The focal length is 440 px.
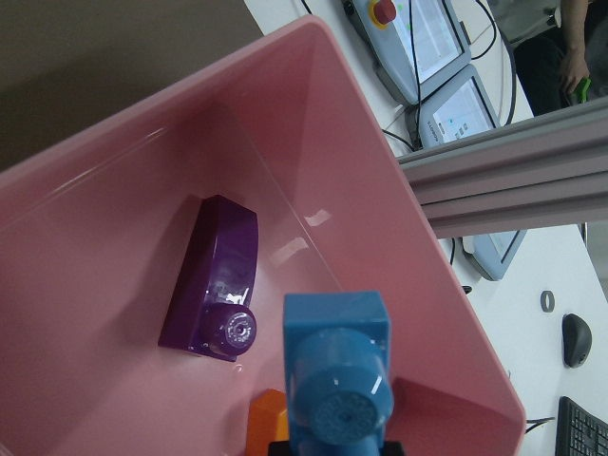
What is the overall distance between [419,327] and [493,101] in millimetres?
640

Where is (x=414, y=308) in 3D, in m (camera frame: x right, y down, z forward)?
(0.081, 0.057, 0.326)

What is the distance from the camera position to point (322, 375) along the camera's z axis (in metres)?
0.121

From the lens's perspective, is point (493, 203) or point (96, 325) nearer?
point (96, 325)

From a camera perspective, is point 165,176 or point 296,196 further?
point 296,196

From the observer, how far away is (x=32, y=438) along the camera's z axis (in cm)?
21.2

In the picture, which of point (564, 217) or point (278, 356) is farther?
point (278, 356)

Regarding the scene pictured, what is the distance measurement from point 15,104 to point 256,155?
0.148 meters

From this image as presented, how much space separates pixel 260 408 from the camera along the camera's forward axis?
27.9 centimetres

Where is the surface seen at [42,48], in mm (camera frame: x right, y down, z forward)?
(-141, -98, 236)

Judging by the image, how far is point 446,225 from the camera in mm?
317

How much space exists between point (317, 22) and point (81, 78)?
135mm

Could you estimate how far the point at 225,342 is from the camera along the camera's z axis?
0.224m

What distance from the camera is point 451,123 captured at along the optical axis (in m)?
0.664

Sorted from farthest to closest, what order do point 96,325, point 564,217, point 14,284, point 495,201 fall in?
1. point 495,201
2. point 564,217
3. point 96,325
4. point 14,284

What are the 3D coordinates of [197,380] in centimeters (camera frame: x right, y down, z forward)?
(-6.6, 9.2, 27.0)

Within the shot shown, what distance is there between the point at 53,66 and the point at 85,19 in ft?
0.121

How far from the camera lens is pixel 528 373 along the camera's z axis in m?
0.791

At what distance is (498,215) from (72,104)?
264mm

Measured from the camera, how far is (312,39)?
242mm

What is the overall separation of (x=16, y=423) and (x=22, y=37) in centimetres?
19.5

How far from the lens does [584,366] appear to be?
963 mm

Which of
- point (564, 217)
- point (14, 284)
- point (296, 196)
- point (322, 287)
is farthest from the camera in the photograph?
point (322, 287)
